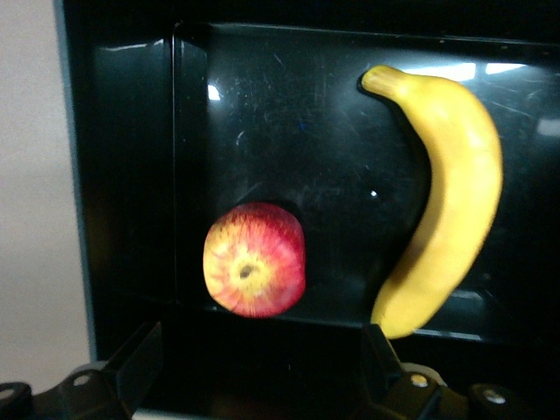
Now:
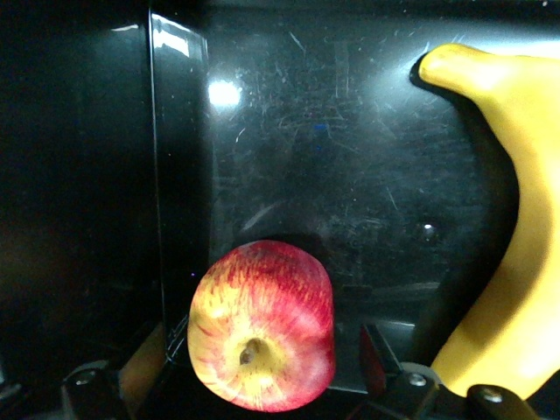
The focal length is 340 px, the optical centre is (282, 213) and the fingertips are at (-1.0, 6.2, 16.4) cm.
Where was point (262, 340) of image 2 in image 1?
[255, 263]
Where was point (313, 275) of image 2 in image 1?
[290, 222]
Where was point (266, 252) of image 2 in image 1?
[257, 207]
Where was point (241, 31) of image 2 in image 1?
[239, 51]
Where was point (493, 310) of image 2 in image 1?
[415, 249]
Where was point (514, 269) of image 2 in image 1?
[427, 219]
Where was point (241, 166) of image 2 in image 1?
[238, 149]
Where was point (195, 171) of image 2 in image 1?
[203, 153]
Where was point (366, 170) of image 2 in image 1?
[328, 152]
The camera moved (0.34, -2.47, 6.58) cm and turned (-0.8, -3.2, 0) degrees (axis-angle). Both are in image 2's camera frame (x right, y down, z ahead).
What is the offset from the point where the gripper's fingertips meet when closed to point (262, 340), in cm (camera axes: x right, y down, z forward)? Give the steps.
Same point in image 1: (255, 263)
Lens distortion: small
With the camera's turn undone = (255, 263) rotated by (0.8, 3.2, 0) degrees = (274, 258)
Parallax in y = 258 - 340 = -82 px
Pixels from centre = 258 - 213 = 45 px
Depth = (focal length * move down - pixels from centre * move ahead) / parallax = (340 * (-2.47) - 45 * 6.58) / (-82) = (-839.8 - 296.1) / (-82) = -1135.9 / (-82) = 13.9 cm
Right of the camera = (x - centre x) * depth / focal length = (262 - 282) * 13.9 / 340 = -0.8 cm
Down from the camera = (y - centre y) * depth / focal length = (340 - 213) * 13.9 / 340 = 5.2 cm
Offset = (right, down, depth) - fingertips = (-0.8, 5.2, 13.9) - (-1.0, 6.2, 16.4) = (0.2, -1.0, -2.5) cm
If I closed now, would that point be between the fingertips? maybe
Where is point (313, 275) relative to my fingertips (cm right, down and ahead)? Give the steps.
Same point in image 1: (290, 222)
Lens distortion: small
With the camera's turn undone = (290, 222) rotated by (0.8, 3.2, 0) degrees = (309, 217)
Parallax in y = 217 - 275 = -58 px
Pixels from centre = 217 - 213 = 4 px
Depth = (focal length * move down - pixels from centre * move ahead) / parallax = (340 * (-2.47) - 4 * 6.58) / (-58) = (-839.8 - 26.32) / (-58) = -866.12 / (-58) = 14.9 cm
Right of the camera = (x - centre x) * depth / focal length = (313 - 282) * 14.9 / 340 = 1.4 cm
Down from the camera = (y - centre y) * depth / focal length = (275 - 213) * 14.9 / 340 = 2.7 cm
Offset = (right, down, depth) - fingertips = (1.4, 2.7, 14.9) - (-1.0, 6.2, 16.4) = (2.4, -3.5, -1.5) cm
If I closed now, would that point be between the fingertips? no
